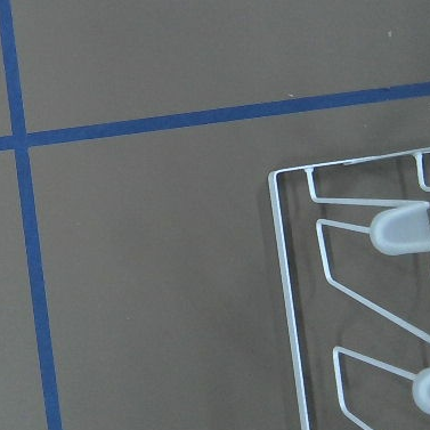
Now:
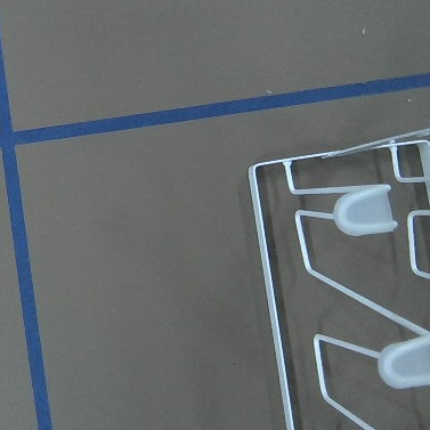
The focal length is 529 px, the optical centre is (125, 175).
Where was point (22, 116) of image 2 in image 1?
[36, 118]
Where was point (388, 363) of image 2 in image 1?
[423, 388]
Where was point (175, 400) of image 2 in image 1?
[189, 411]
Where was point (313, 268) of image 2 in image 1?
[333, 278]
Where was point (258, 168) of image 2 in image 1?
[279, 174]
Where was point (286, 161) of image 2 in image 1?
[308, 168]
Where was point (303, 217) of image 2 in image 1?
[325, 226]
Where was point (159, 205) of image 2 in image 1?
[175, 211]
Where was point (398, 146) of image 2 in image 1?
[423, 154]
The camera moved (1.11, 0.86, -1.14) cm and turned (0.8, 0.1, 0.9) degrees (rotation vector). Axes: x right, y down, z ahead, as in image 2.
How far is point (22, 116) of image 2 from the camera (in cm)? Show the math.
Match in image 1: (36, 118)
Lens distortion: small
Without the rotation = (36, 118) rotated by (-0.8, -0.1, -0.9) degrees = (34, 127)
Parallax in x = 34 - 22 = 12 px
Pixels from centre = 34 - 125 = -91 px
Depth = (focal length * move right - pixels from centre * move ahead) / parallax = (529 * 1.11 - (-91) * (-1.14)) / 12 = (587.19 - 103.74) / 12 = 483.45 / 12 = 40.3 cm
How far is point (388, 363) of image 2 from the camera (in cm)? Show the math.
Match in image 1: (423, 388)
Lens distortion: small
Without the rotation = (423, 388) rotated by (-0.8, -0.1, -0.9) degrees = (427, 392)
Parallax in x = 427 - 388 = 39 px
Pixels from centre = 427 - 125 = 302 px
Depth = (focal length * move right - pixels from centre * move ahead) / parallax = (529 * 1.11 - 302 * (-1.14)) / 39 = (587.19 - (-344.28)) / 39 = 931.47 / 39 = 23.9 cm
